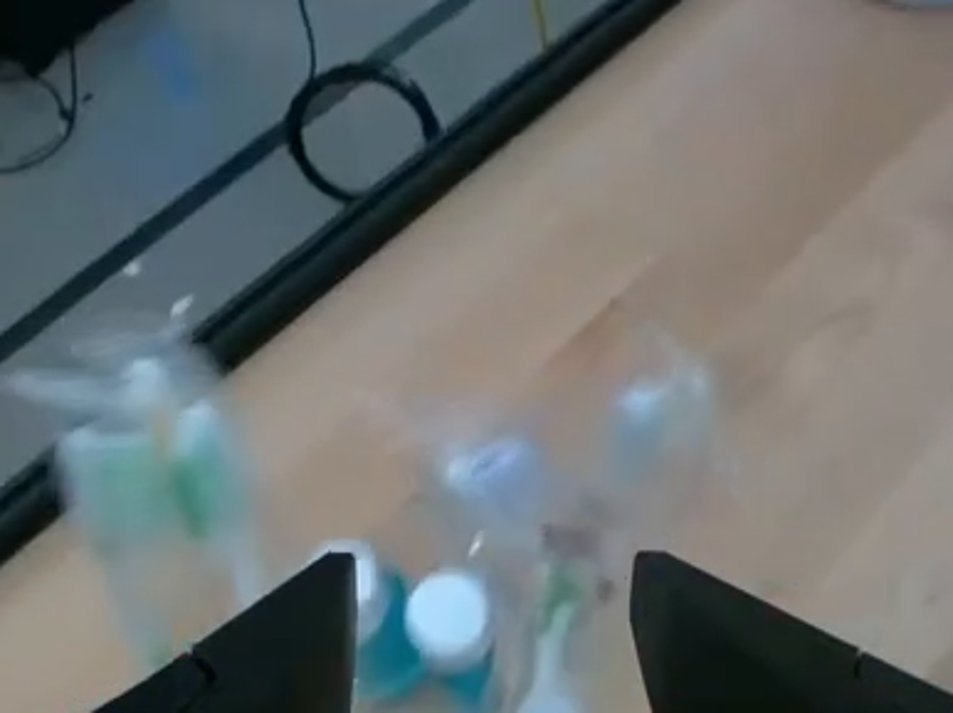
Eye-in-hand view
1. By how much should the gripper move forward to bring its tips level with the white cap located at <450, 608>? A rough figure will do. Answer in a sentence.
The gripper's remaining advance to be level with the white cap located at <450, 608> is 3 inches.
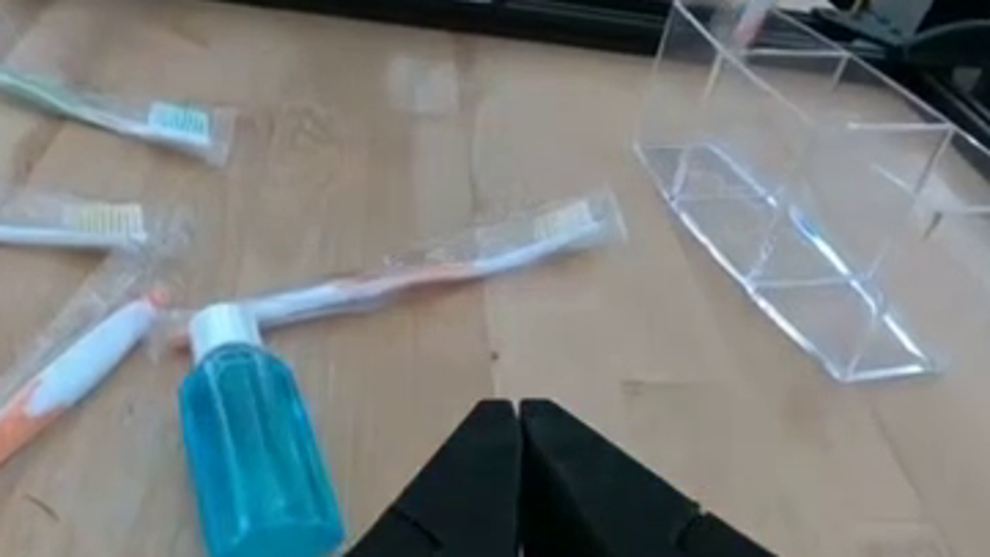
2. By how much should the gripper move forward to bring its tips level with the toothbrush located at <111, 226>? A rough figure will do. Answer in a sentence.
The gripper's remaining advance to be level with the toothbrush located at <111, 226> is 9 inches.
